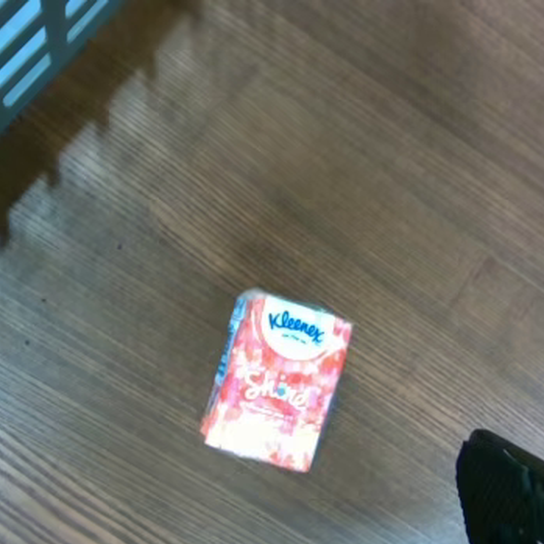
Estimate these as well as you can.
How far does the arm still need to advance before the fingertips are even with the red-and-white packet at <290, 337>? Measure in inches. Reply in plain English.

5.1 inches in the pointing direction.

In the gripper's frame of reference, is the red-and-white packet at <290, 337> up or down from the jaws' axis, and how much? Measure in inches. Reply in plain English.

Shift 2.2 inches down.

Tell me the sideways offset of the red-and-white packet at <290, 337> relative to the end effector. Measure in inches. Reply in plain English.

My estimate is 1.5 inches right.

